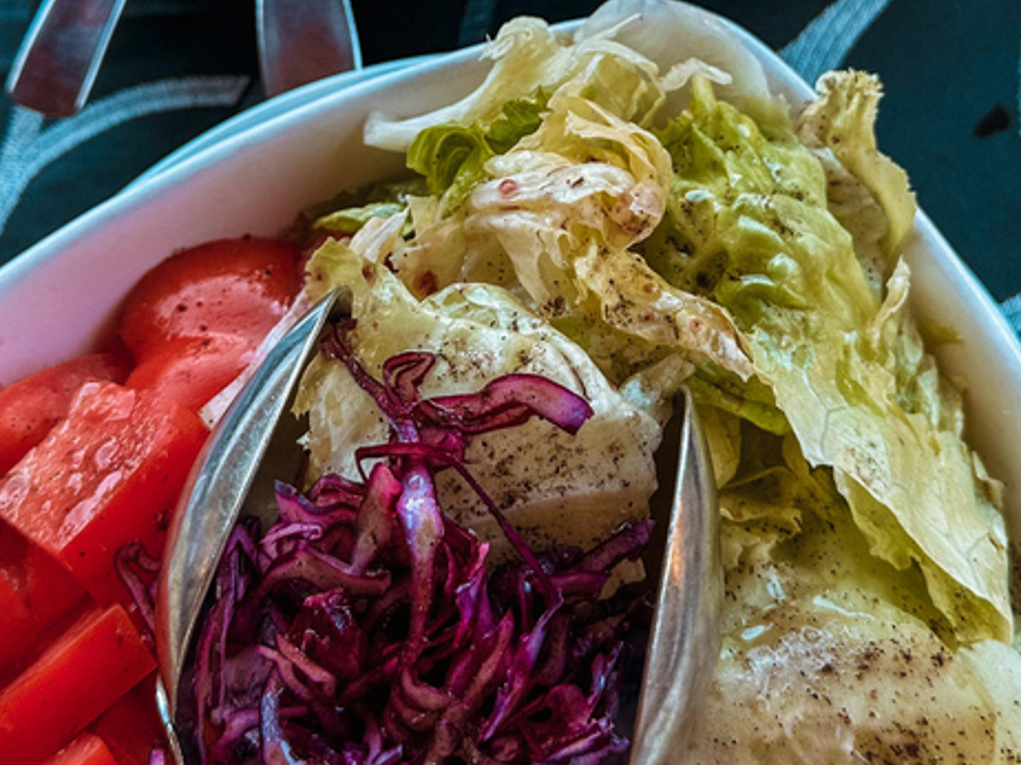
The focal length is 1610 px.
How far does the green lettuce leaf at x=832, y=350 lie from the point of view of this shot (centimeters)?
26.6
